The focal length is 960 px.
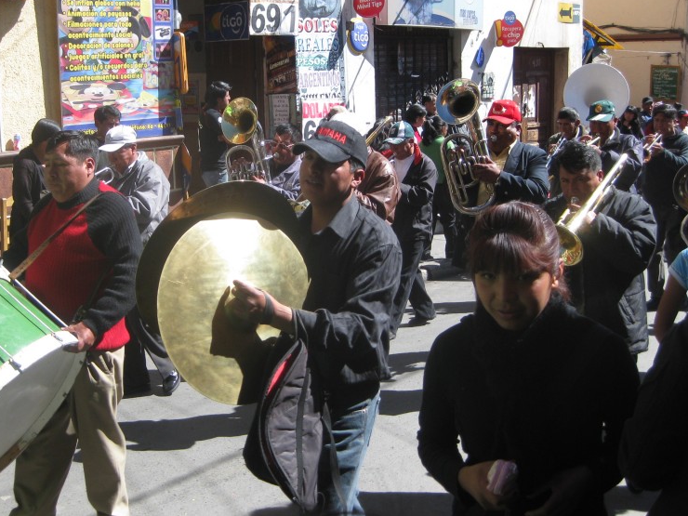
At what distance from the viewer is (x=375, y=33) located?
14.5 m

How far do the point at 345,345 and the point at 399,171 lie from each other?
4837mm

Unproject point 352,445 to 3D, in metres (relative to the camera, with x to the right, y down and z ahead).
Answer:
(0.03, 0.63, 3.26)

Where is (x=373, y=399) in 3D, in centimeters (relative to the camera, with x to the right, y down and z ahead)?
(10, 49, 335)

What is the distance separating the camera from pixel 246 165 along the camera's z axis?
932 cm

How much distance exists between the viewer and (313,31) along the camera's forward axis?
1284cm

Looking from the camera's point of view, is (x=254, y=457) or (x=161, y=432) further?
(x=161, y=432)

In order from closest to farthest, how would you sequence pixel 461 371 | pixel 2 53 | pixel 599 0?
pixel 461 371 < pixel 2 53 < pixel 599 0

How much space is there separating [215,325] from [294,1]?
10.1m

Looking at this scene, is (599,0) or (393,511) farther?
(599,0)

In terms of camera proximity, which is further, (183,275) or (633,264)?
(633,264)

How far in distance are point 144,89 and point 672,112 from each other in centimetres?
539

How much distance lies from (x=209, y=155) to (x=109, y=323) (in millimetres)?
6770

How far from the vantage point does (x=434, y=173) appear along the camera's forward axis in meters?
7.53

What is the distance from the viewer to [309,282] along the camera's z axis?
125 inches

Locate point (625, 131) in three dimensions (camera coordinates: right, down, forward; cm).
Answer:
(467, -211, 1619)

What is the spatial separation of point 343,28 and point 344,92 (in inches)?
35.1

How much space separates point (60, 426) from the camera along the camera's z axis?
412 centimetres

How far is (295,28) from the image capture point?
12.5 meters

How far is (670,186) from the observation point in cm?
874

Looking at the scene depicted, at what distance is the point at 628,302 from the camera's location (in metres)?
4.62

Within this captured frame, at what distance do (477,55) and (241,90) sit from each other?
198 inches

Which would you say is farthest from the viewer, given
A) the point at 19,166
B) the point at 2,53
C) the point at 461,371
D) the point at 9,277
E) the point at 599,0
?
the point at 599,0
